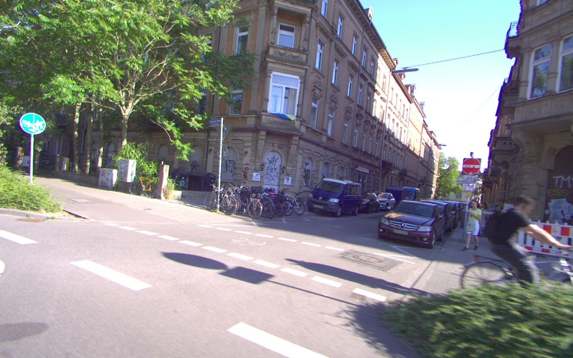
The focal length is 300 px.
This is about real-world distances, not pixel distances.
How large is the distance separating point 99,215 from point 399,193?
27.3 meters

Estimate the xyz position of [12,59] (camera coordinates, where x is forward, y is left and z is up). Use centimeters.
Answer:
(1101, 984, 414)

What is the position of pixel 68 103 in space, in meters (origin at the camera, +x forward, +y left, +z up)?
(10.82, 7.70, 2.57)

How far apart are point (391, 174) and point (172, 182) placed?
110 feet

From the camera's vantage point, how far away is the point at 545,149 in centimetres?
1253

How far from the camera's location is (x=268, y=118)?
58.2 ft

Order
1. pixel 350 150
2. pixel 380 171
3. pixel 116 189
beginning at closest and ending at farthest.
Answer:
pixel 116 189, pixel 350 150, pixel 380 171

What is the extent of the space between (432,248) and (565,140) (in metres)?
7.53

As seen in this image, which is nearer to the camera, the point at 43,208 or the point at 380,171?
the point at 43,208

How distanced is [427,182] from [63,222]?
74121 mm

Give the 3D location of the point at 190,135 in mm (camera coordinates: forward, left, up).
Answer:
(21999, 6926, 3041)

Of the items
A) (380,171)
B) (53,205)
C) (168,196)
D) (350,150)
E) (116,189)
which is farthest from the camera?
(380,171)

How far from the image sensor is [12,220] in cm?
732

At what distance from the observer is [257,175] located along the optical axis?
61.4 feet

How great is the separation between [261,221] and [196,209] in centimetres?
289

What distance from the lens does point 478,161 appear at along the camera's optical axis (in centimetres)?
1087

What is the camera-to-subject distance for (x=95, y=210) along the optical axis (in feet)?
31.8

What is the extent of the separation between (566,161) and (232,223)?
13.2m

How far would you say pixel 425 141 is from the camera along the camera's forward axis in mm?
64416

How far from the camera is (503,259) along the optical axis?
4382 mm

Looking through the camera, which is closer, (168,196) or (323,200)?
(168,196)

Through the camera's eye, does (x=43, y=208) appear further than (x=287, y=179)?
No

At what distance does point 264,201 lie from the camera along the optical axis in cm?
1242
